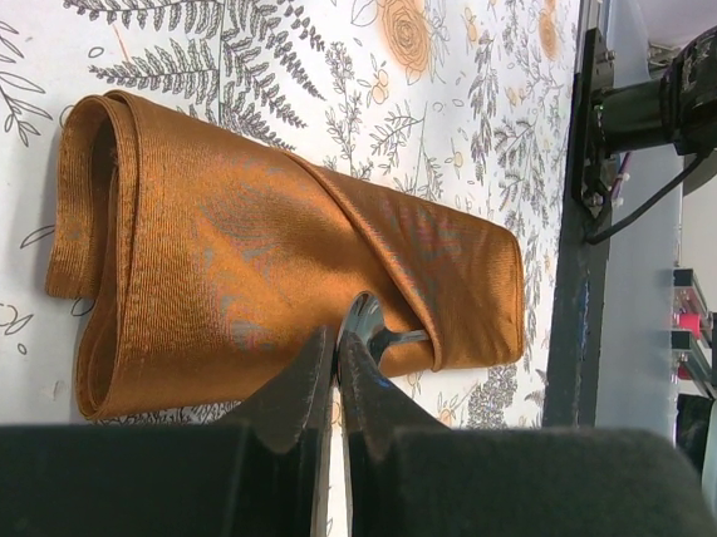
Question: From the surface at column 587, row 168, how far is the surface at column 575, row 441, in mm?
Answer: 490 mm

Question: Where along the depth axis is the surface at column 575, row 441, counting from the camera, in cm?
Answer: 3.3 cm

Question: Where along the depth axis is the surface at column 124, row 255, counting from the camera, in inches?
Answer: 4.5 in

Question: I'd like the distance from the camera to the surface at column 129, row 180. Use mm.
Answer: 114 mm

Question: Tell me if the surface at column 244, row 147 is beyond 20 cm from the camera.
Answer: No

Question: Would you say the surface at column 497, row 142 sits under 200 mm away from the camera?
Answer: No

